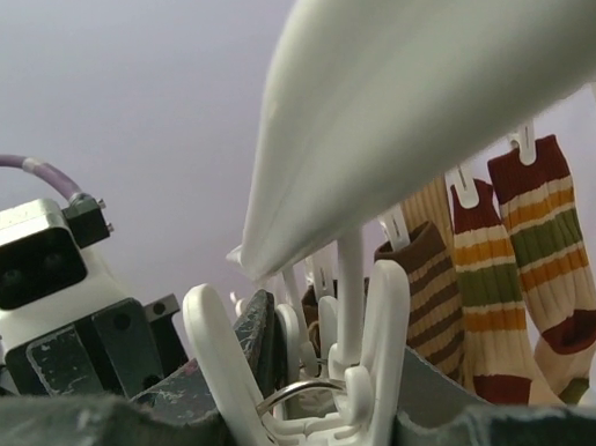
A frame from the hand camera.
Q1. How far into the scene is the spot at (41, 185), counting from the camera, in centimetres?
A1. 85.7 centimetres

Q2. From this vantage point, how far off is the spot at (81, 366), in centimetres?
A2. 23.4 centimetres

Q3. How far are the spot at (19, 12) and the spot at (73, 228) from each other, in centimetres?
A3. 71.9 centimetres

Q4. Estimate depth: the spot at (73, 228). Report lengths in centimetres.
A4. 24.9 centimetres

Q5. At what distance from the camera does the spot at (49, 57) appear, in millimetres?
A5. 823 millimetres

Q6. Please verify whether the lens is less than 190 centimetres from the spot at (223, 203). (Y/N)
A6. Y

